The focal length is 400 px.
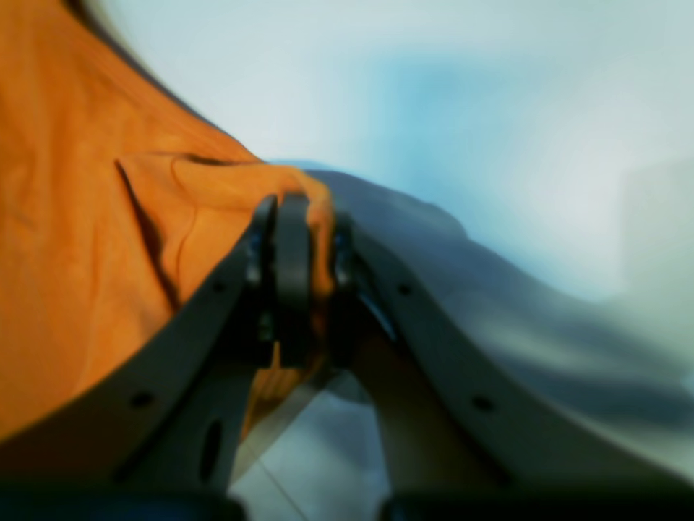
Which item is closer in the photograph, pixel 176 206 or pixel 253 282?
pixel 253 282

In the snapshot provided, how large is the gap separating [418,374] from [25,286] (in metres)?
0.227

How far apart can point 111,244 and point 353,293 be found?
125 millimetres

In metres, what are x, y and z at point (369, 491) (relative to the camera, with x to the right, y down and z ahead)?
(0.009, 0.093, 0.161)

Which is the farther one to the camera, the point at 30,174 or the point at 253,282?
the point at 30,174

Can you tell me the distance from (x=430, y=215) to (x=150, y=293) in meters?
0.113

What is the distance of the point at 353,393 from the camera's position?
15.4 centimetres

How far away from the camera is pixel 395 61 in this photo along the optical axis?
12.0 cm

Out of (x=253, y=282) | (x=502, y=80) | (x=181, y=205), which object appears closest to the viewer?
(x=253, y=282)

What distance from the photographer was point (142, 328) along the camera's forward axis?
159 mm

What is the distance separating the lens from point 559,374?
0.405 feet

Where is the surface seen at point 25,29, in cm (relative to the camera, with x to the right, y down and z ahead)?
(-13.7, -9.9, 15.6)

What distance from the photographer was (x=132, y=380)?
5.8 centimetres

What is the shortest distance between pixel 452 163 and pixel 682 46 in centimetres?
5.6

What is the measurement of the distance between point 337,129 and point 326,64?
21mm

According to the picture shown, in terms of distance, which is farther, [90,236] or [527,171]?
[90,236]

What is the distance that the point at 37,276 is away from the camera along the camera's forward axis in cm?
19.1

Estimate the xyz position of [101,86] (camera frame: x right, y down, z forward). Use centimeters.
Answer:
(-9.9, -7.0, 15.0)

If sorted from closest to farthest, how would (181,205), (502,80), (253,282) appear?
(253,282)
(502,80)
(181,205)

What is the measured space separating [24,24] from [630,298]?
9.59 inches

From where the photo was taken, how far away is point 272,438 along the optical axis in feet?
0.575

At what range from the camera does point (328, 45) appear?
126mm

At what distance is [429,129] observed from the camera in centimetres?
12.1
